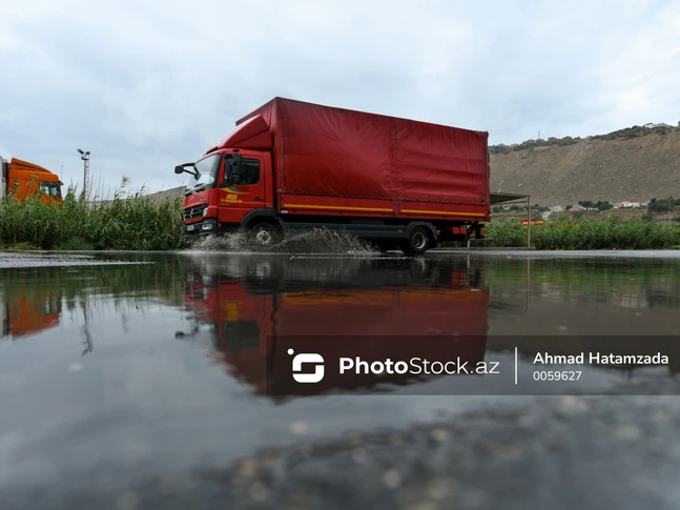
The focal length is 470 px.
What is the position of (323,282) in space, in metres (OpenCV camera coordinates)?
(-0.14, 0.23, 3.93)

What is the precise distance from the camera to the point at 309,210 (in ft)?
37.9

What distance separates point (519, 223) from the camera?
26.8 meters

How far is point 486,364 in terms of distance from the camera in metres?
1.46

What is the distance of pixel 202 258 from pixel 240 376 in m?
7.96

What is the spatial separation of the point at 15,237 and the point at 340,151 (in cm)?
828

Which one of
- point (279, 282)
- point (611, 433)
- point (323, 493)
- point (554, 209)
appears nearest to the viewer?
point (323, 493)

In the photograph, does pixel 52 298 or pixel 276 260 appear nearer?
pixel 52 298

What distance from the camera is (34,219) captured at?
11587mm

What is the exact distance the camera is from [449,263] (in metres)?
7.53

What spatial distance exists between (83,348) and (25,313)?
0.88 meters

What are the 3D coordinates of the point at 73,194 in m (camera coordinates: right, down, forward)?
(-7.50, -1.71, 13.05)

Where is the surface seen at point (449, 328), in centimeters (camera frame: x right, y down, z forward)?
(45, 30, 195)

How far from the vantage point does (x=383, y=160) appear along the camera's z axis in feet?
41.3

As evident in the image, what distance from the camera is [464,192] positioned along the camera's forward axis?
46.3 feet

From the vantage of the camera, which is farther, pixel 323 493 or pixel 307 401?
pixel 307 401

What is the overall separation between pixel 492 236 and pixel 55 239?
19.6 metres

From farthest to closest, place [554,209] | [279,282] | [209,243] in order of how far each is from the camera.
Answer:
[554,209] > [209,243] > [279,282]

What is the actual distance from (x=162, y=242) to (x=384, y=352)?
1314 centimetres

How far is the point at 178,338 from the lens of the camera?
1762mm

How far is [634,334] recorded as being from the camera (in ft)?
6.30

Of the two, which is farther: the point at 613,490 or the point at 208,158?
the point at 208,158

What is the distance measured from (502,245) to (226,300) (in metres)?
23.4
